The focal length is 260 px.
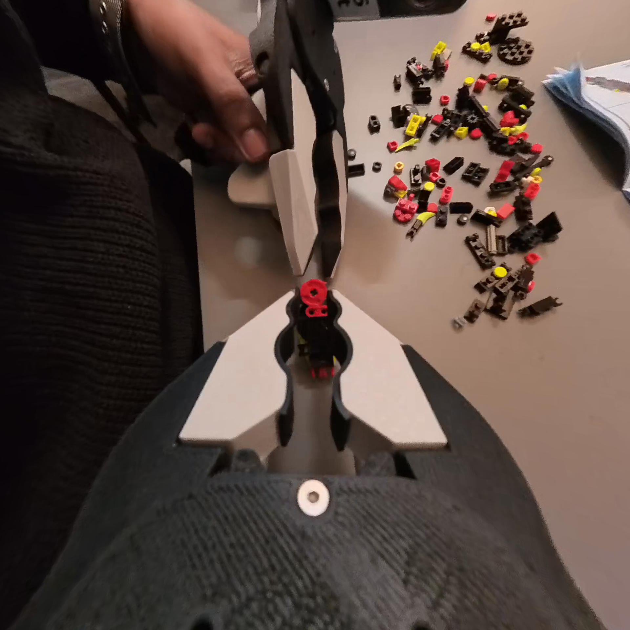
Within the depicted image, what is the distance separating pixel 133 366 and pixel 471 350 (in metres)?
0.212

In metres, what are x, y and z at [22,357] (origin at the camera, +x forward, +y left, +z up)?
(0.122, 0.135, -0.020)

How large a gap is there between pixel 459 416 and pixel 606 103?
12.40 inches

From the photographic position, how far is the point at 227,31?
158 millimetres

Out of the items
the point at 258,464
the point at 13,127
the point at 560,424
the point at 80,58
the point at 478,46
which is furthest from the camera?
the point at 478,46

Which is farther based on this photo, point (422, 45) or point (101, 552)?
point (422, 45)

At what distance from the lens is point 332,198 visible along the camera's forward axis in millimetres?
183

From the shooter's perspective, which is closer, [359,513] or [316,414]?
[359,513]

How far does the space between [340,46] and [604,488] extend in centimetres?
42.3

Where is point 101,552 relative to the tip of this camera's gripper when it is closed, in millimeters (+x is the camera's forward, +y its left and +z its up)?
(-106, 37, -56)

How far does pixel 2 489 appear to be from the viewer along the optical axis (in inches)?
4.76

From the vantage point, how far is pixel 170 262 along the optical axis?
7.63 inches

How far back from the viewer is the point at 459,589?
0.131 ft

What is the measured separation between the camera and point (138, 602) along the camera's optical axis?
38 mm

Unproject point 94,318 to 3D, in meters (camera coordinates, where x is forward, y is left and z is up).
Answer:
(0.140, 0.117, -0.002)

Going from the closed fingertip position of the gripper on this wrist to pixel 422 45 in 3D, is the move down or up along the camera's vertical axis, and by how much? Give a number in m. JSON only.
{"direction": "up", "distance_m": 0.260}

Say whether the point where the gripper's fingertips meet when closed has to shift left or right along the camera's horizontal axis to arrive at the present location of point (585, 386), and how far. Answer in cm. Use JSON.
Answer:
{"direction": "right", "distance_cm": 17.5}

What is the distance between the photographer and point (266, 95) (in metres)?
0.127

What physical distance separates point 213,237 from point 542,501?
11.18 inches

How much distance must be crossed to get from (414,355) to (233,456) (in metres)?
0.063

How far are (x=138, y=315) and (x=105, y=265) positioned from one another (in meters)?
0.030

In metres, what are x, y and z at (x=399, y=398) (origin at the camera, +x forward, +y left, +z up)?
(0.074, -0.024, -0.023)

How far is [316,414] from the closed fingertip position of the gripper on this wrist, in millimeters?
83

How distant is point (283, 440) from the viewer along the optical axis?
3.00 inches

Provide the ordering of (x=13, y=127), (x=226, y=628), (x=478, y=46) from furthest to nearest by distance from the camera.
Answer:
(x=478, y=46), (x=13, y=127), (x=226, y=628)

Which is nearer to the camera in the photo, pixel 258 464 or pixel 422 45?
pixel 258 464

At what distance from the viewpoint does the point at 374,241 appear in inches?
8.24
